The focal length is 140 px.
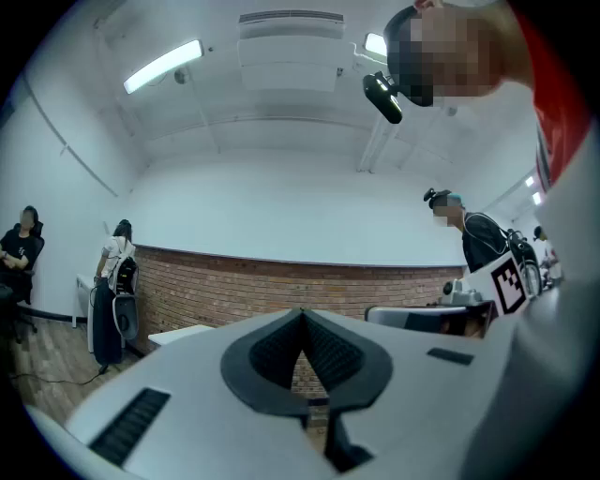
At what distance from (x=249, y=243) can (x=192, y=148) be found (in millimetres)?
2173

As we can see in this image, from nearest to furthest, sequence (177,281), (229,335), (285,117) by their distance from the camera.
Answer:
(229,335), (177,281), (285,117)

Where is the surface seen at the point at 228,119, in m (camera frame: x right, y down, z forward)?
(-1.019, -1.723, 1.530)

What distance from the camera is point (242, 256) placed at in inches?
51.50

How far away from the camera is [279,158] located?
6.130ft

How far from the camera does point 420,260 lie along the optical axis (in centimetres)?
138.5

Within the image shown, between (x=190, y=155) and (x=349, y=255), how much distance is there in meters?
2.979

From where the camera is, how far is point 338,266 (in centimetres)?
145.8

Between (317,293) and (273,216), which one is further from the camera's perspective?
(273,216)

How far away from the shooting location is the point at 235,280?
1347 mm

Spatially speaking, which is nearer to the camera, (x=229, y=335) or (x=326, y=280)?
(x=229, y=335)

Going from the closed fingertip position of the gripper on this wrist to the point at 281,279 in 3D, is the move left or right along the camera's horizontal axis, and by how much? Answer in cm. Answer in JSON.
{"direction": "left", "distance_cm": 18.8}

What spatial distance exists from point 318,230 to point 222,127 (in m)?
2.050

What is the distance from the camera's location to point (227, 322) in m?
1.182

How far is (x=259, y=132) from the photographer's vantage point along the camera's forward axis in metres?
1.727

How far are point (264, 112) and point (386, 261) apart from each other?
2361 mm

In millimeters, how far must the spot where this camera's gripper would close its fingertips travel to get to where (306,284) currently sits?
1325

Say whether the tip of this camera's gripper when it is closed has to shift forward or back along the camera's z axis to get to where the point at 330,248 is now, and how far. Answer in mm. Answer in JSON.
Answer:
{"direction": "forward", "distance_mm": 1275}

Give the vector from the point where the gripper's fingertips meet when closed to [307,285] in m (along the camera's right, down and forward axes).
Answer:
(0.065, 0.402, 1.261)

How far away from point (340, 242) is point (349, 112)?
167.7 cm

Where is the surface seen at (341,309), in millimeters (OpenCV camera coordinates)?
(416, 695, 1290)

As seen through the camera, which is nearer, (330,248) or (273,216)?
(330,248)

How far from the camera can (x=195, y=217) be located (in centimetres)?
144.7

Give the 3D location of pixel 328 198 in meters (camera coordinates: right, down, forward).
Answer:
(0.343, -0.497, 1.630)

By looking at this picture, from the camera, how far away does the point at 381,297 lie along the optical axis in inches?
52.90

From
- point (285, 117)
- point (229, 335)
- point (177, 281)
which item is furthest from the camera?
point (285, 117)

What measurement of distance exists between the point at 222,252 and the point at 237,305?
1.778ft
